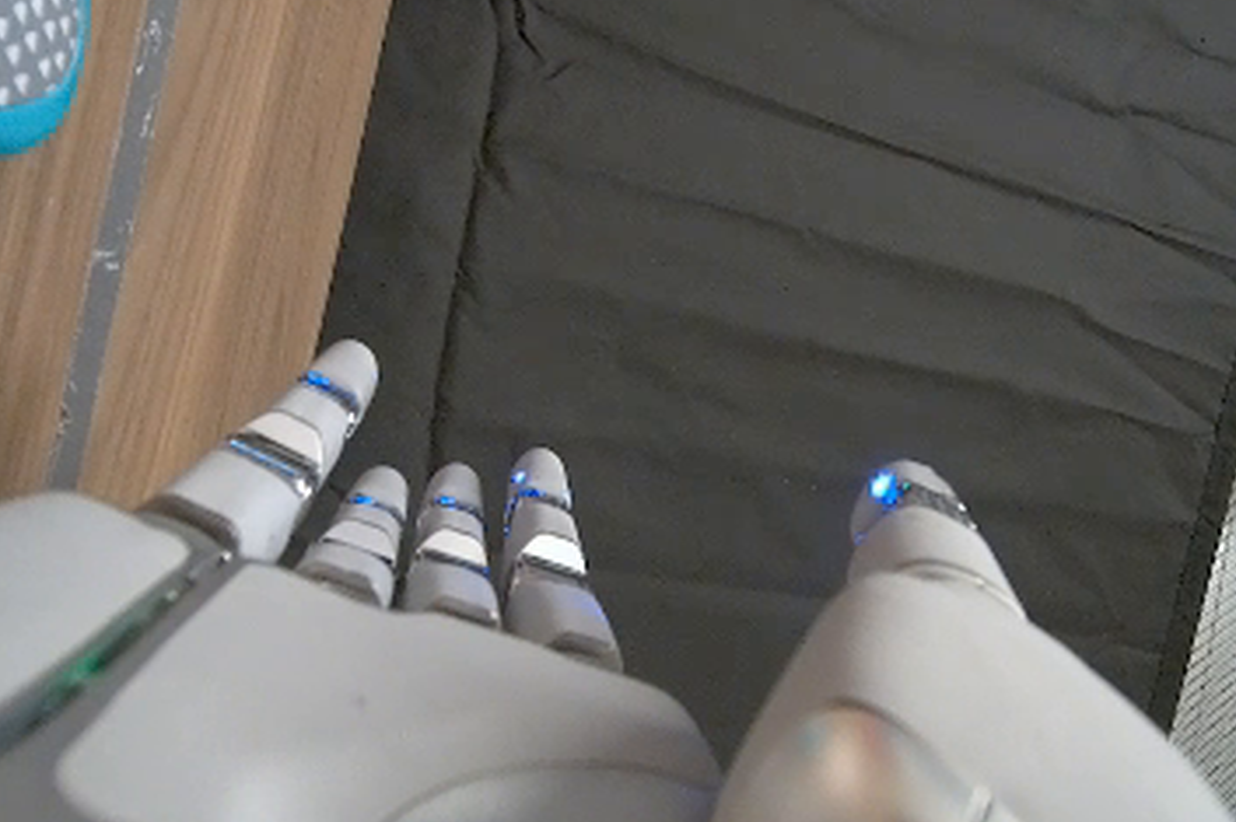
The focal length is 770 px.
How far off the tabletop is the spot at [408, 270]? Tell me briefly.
Its height is 0.029 meters.
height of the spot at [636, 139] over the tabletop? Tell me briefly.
It's 0.178 meters up.
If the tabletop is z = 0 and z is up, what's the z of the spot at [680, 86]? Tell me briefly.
Its height is 0.205 meters.
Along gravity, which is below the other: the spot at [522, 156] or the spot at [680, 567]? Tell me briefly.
The spot at [522, 156] is lower.
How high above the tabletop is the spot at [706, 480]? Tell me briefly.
It's 0.296 meters up.
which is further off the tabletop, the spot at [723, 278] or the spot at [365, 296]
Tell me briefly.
The spot at [723, 278] is higher.
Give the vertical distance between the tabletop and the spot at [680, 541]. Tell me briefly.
It's 0.284 meters up.
